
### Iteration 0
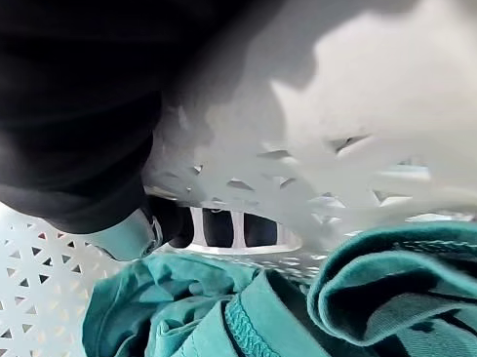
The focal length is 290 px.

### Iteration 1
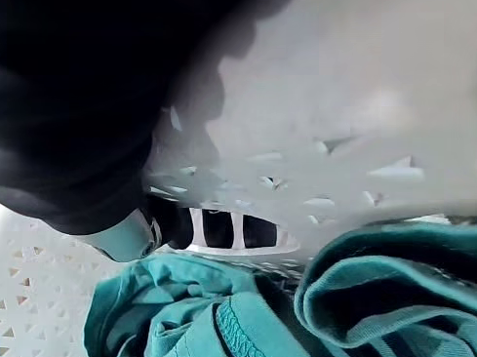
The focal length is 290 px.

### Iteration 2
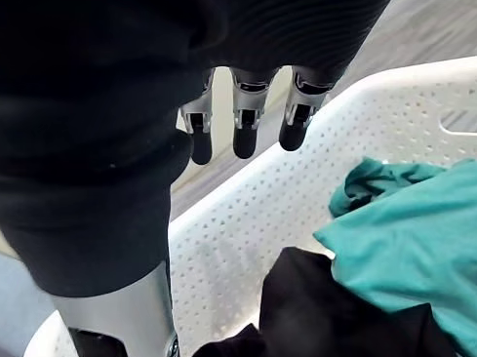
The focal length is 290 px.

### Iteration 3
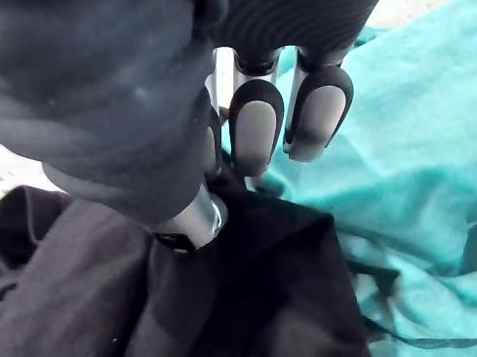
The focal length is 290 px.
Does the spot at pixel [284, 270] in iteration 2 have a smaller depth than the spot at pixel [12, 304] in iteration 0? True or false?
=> false
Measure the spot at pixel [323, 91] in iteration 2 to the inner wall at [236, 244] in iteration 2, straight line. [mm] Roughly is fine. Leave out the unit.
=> 162
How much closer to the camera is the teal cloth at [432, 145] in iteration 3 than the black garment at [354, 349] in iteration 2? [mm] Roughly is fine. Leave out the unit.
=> 28
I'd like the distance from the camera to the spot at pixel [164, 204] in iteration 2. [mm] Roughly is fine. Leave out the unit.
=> 67
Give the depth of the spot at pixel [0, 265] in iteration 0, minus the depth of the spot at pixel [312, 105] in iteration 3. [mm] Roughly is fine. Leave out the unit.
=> 73
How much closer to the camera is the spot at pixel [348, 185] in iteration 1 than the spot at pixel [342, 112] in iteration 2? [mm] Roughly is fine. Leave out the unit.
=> 202
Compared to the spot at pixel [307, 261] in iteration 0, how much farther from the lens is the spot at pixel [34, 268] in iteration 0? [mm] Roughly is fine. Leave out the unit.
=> 69
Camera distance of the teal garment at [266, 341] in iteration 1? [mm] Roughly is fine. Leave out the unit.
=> 96
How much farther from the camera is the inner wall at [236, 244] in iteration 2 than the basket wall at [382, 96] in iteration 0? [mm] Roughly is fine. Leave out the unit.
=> 202
